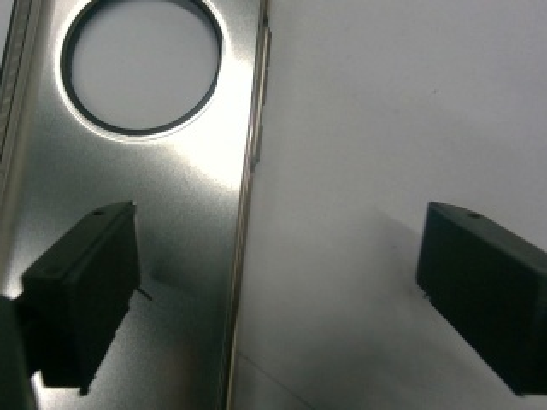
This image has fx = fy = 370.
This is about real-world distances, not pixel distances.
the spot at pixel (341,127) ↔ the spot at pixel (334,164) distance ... 12mm
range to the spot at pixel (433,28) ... 125mm
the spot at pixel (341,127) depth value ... 118mm
